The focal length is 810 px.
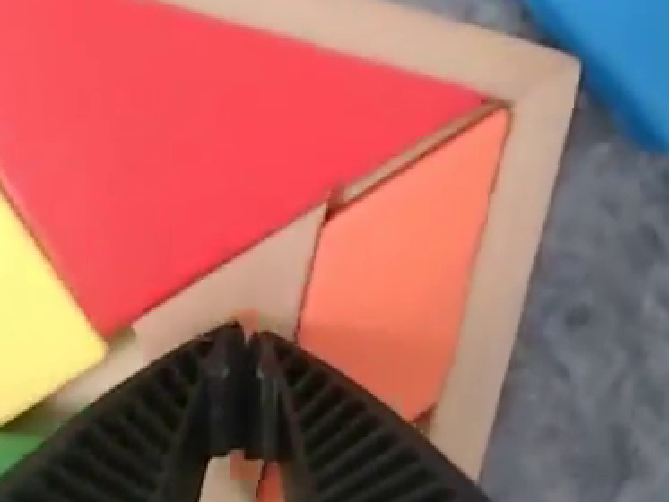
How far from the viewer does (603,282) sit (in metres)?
0.15

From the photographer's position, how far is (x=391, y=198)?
129 millimetres

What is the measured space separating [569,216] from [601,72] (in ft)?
0.08

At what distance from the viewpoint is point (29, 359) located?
0.393 feet

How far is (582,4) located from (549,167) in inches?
1.03

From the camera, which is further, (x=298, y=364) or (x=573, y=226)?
(x=573, y=226)

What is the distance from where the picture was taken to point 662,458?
0.15 m

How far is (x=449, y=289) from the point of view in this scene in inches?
5.27

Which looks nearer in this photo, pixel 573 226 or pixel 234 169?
pixel 234 169

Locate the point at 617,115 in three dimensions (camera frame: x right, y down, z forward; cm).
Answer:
(4.8, -2.3, 14.1)

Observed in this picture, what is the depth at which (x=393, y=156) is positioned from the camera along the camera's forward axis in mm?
129

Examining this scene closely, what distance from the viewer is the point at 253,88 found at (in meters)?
0.12

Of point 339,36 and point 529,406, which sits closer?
point 339,36

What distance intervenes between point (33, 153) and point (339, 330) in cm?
5.4

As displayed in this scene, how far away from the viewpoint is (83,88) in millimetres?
115

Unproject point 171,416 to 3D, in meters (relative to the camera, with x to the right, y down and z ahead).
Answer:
(-0.022, 0.022, 0.107)

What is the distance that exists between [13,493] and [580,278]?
99 mm
